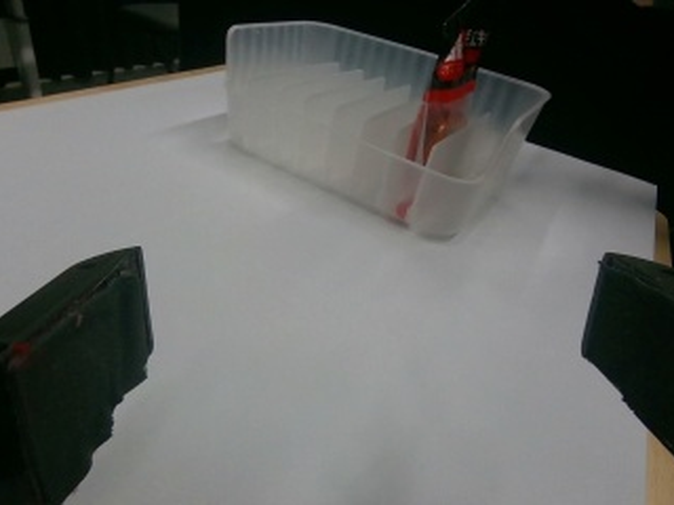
- Give me the range from the camera to the container near (342, 116).
A) 15.6 cm B) 32.8 cm C) 68.8 cm D) 144.1 cm
- B
- Give me the range from the camera to the surface at (104, 283).
A) 7.4 cm B) 4.0 cm
- A
- Give me the range from the camera to the surface at (554, 285).
A) 53.9 cm B) 30.8 cm C) 17.6 cm D) 10.1 cm
- B
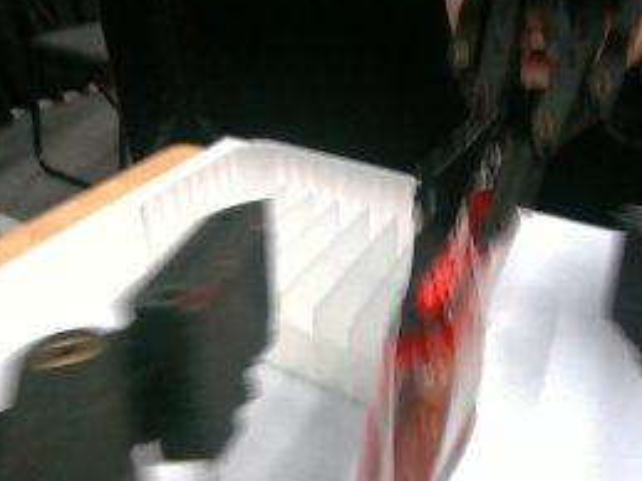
- Give me the range from the camera to the white slotted tray near (291, 229).
A) 24.1 cm B) 42.0 cm
- B
- Give me the range from the camera to the packet near (432, 383).
A) 32.3 cm B) 21.4 cm C) 9.4 cm D) 14.2 cm
- D
- Give me the range from the camera to the surface at (53, 26).
A) 516.9 cm B) 238.2 cm
- B
